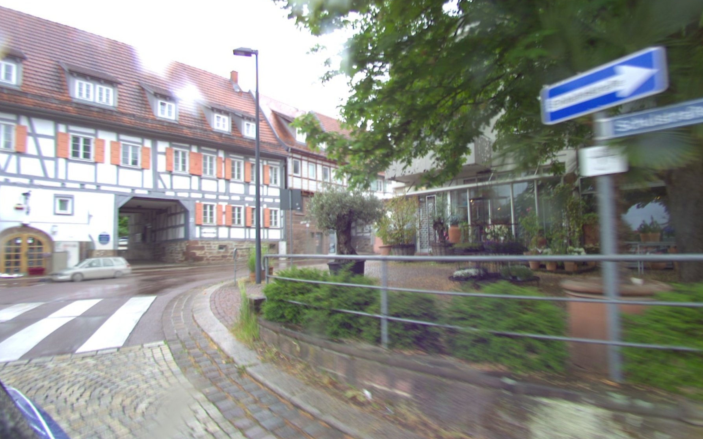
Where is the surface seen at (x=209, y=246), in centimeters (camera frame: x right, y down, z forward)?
(-813, 152, 2264)

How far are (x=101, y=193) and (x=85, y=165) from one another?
1431 mm

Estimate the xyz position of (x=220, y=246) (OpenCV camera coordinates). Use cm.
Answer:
(-770, 155, 2317)

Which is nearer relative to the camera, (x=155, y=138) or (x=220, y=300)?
(x=155, y=138)

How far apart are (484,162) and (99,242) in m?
17.6

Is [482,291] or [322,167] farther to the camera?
[322,167]

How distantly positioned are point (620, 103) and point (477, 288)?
5601 millimetres

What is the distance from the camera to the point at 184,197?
21905 mm

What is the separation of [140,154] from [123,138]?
105cm

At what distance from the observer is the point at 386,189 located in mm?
36265

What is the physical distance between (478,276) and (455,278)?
994 millimetres

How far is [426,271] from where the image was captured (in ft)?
35.7

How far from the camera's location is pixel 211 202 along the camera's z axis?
75.6 feet

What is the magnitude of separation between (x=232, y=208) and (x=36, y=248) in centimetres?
966

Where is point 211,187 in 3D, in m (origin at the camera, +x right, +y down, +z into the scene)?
(-8.16, -1.81, 23.06)

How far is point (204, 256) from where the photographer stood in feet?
73.7

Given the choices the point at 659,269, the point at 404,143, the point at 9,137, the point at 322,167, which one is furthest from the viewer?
the point at 322,167

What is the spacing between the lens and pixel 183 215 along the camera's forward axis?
74.3 ft

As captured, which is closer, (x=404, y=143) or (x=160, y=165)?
(x=404, y=143)

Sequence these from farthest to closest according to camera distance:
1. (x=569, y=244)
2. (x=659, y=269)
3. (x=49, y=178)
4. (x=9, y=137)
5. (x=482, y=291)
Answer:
(x=9, y=137), (x=49, y=178), (x=659, y=269), (x=569, y=244), (x=482, y=291)

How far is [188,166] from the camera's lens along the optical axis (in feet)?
72.8

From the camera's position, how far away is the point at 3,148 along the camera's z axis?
16.5 m

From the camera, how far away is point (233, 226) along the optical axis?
2388 centimetres
